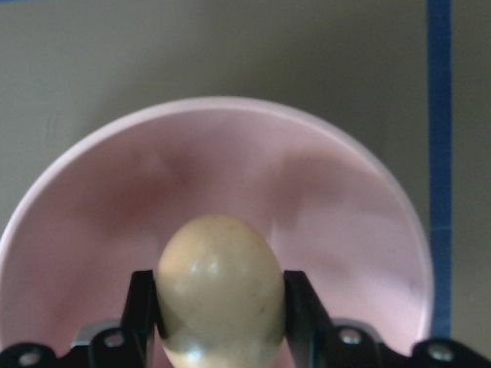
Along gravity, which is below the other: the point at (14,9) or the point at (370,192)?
The point at (14,9) is lower.
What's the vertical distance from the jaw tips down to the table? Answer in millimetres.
I'd estimate 30 mm.
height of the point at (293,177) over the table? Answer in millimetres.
It's 23 mm up.
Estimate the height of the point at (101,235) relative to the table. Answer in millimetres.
It's 18 mm up.
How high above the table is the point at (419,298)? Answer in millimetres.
It's 53 mm up.
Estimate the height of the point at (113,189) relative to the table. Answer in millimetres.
It's 22 mm up.
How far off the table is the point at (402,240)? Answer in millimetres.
It's 49 mm up.
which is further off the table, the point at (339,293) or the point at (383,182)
The point at (383,182) is higher.
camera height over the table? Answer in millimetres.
The camera is at 176 mm.
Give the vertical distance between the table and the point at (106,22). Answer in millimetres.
It's 0 mm up.
